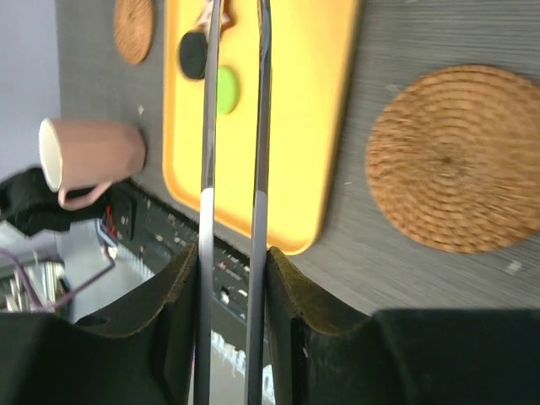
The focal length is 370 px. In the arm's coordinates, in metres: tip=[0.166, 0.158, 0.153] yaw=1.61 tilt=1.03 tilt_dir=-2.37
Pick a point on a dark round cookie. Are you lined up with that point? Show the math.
Dark round cookie: at (194, 44)
Where the gripper would land if lowered vertically: (389, 208)
Error right in the image ~ -0.193 m
Error up in the image ~ 0.135 m
Image right, in the arm's axes = (cos(yaw), sin(yaw)) = (cos(1.61), sin(1.61)) = (-0.039, 0.999)
Image up, in the arm's axes = (-sin(yaw), cos(yaw)) = (-0.999, -0.039)
Move = error right * image right + error up * image up = -0.193 * (-0.039, 0.999) + 0.135 * (-0.999, -0.039) = (-0.127, -0.198) m
New position = tip + move = (0.166, 0.158) + (-0.127, -0.198) = (0.039, -0.040) m
Distance to move = sqrt((-0.127)**2 + (-0.198)**2) = 0.235 m
Lined up (within 0.02 m)? 0.235 >= 0.02, so no
